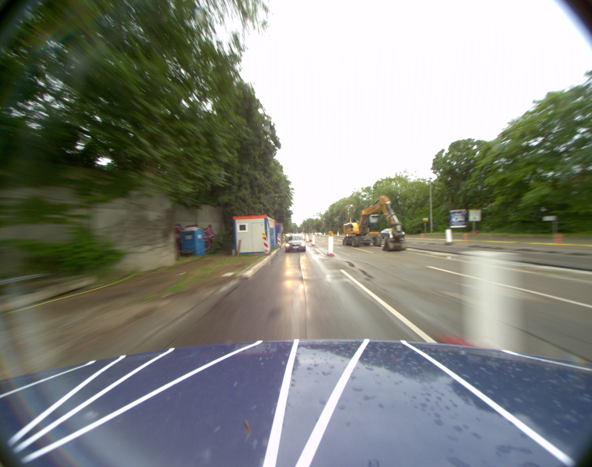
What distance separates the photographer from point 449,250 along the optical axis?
47.4 feet

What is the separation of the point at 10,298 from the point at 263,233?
11.4 metres

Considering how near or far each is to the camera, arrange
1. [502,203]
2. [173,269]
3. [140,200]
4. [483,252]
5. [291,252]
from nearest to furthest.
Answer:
1. [140,200]
2. [173,269]
3. [483,252]
4. [291,252]
5. [502,203]

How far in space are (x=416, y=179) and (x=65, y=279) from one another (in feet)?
181

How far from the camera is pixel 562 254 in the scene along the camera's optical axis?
33.5 feet

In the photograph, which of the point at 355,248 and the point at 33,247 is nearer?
the point at 33,247

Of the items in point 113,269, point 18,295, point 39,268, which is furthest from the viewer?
point 113,269

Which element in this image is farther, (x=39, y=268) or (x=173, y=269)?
(x=173, y=269)

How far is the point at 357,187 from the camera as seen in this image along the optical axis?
79525 mm

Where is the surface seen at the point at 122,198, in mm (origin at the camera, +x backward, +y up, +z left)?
(-8444, 1502, 7108)

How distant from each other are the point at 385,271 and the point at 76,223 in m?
11.9

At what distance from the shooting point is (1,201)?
20.9ft

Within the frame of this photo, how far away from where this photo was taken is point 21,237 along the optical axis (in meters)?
6.70

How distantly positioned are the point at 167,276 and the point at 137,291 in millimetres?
2145

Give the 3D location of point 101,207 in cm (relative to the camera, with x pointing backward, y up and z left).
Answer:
(-806, 110, 757)

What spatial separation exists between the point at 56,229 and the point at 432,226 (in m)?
43.8

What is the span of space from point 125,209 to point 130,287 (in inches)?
139

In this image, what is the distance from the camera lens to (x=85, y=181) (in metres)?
7.85

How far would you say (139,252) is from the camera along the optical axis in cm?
903

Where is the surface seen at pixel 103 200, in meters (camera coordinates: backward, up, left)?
(-7.96, 1.35, 7.41)

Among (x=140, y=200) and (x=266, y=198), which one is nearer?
(x=140, y=200)

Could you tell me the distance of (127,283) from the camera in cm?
770

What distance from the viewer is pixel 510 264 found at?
890 centimetres
